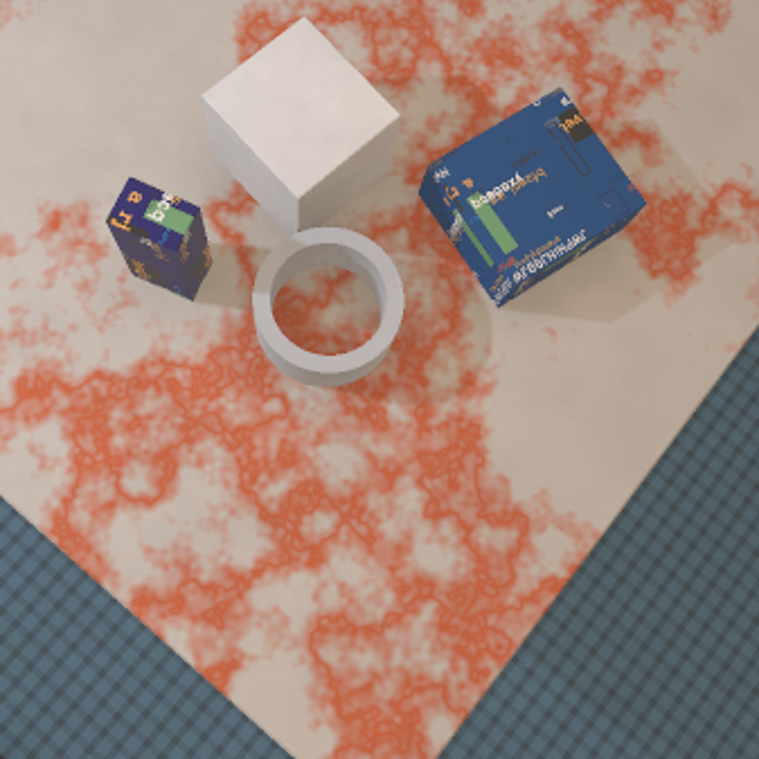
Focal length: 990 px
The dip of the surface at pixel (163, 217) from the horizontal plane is 0°.
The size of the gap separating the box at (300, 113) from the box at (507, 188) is 2.8 cm.
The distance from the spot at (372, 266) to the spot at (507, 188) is 10.6 cm.
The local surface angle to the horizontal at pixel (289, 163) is 1°.
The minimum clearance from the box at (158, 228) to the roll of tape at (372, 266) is 3.8 cm.
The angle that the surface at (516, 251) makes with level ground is 0°.
